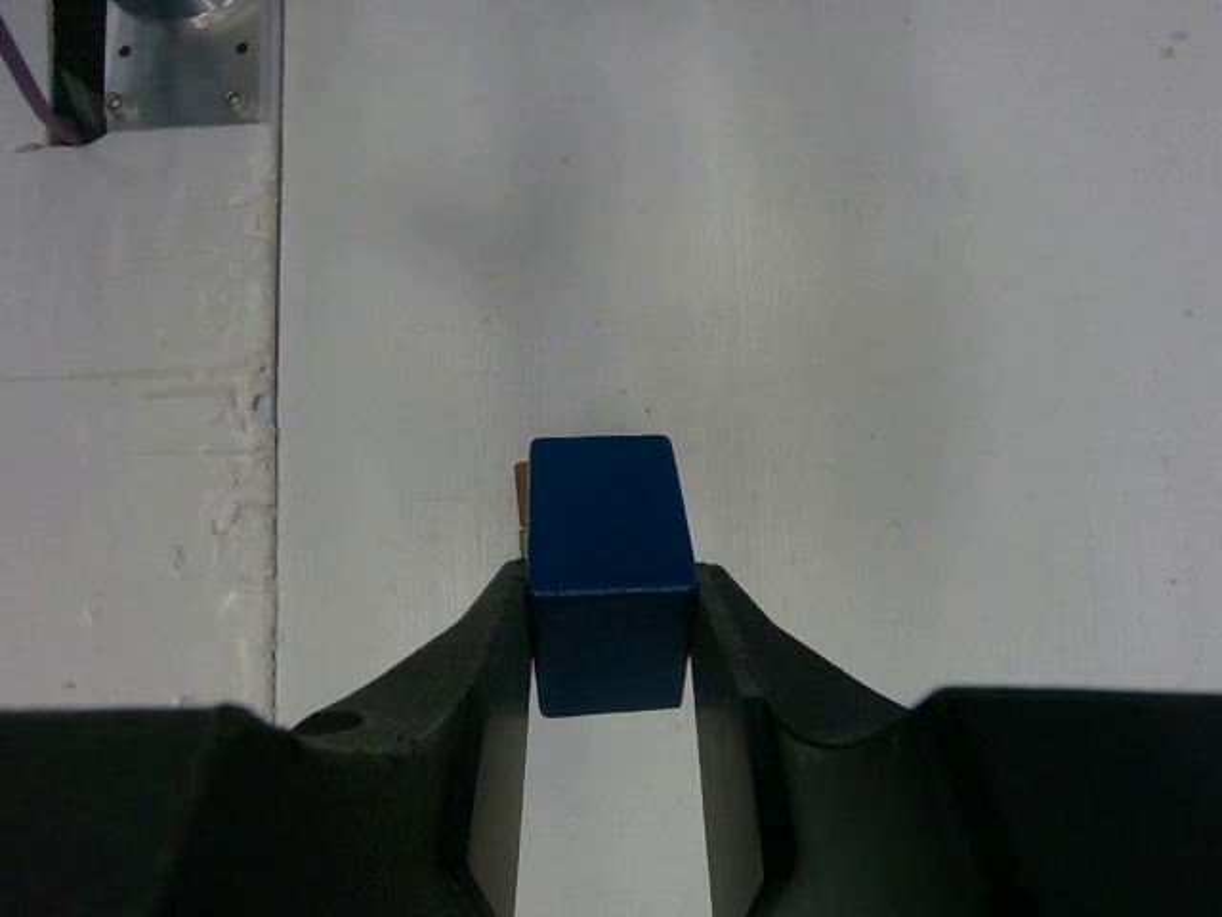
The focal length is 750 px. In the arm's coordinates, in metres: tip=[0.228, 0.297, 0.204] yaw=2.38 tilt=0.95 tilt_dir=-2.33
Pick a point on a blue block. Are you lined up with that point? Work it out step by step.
Blue block: pixel (608, 564)
Going straight down, the gripper lands at: (619, 560)
Gap right in the picture ≈ -0.002 m
Gap up in the picture ≈ 0.001 m
Picture right, in the arm's axes = (cos(yaw), sin(yaw)) = (cos(2.38), sin(2.38)) = (-0.724, 0.690)
Picture up, in the arm's axes = (-sin(yaw), cos(yaw)) = (-0.690, -0.724)
Move = gap right × picture right + gap up × picture up = -0.002 × (-0.724, 0.690) + 0.001 × (-0.690, -0.724) = (0.001, -0.002) m
New position = tip + move = (0.228, 0.297) + (0.001, -0.002) = (0.229, 0.295) m
Length of the move = √(0.001² + (-0.002)²) = 0.002 m
Lined up (within 0.02 m)? 0.002 < 0.02, so yes
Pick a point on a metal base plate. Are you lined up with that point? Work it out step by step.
Metal base plate: pixel (182, 58)
Going straight down, the gripper lands at: (619, 560)
Gap right in the picture ≈ -0.227 m
Gap up in the picture ≈ 0.244 m
Picture right, in the arm's axes = (cos(yaw), sin(yaw)) = (cos(2.38), sin(2.38)) = (-0.724, 0.690)
Picture up, in the arm's axes = (-sin(yaw), cos(yaw)) = (-0.690, -0.724)
Move = gap right × picture right + gap up × picture up = -0.227 × (-0.724, 0.690) + 0.244 × (-0.690, -0.724) = (-0.004, -0.333) m
New position = tip + move = (0.228, 0.297) + (-0.004, -0.333) = (0.224, -0.036) m
Length of the move = √((-0.004)² + (-0.333)²) = 0.333 m
Lined up (within 0.02 m)? 0.333 ≥ 0.02, so no
